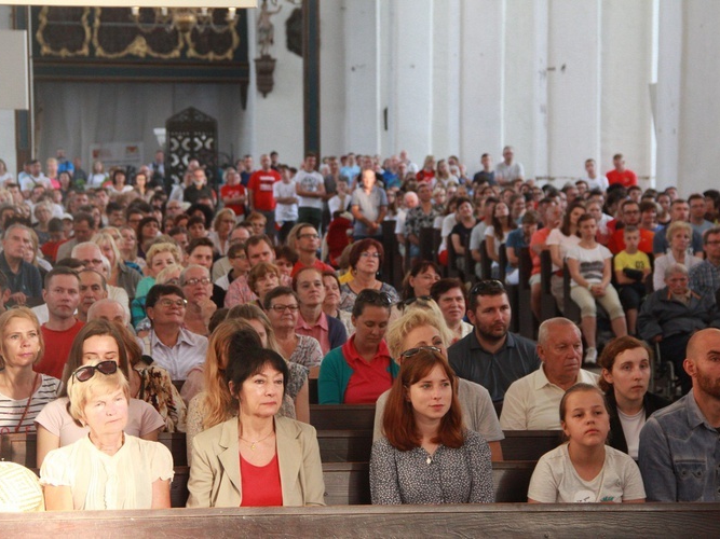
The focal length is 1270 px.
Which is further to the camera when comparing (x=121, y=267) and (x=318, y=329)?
(x=121, y=267)

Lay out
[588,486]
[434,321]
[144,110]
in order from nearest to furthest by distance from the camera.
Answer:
[588,486] → [434,321] → [144,110]

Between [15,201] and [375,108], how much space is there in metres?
15.3

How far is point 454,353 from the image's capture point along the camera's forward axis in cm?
677

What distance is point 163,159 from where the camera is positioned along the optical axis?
98.1ft

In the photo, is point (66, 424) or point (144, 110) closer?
point (66, 424)

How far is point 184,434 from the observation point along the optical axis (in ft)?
17.6

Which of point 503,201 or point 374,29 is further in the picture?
point 374,29

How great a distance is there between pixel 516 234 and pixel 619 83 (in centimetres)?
711

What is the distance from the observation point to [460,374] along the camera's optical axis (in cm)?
672

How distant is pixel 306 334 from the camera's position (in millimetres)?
7886

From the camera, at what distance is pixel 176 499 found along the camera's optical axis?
492 centimetres

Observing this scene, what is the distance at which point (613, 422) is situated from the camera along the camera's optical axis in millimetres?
5373

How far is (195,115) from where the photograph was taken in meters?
29.9

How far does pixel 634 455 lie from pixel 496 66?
16.9 metres

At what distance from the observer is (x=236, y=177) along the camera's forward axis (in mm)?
21097

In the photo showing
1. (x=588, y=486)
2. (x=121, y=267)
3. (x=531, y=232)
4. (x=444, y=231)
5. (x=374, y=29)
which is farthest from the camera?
(x=374, y=29)

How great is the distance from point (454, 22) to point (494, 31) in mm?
3897

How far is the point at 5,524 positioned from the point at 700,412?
9.18 ft

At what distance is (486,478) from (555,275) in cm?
642

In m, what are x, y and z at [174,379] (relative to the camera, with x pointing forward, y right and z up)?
(6.77, -0.99, -0.59)

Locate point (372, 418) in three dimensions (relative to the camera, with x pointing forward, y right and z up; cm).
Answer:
(595, 6, -70)

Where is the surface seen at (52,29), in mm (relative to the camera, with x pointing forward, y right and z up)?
(31523, -7641, 5966)
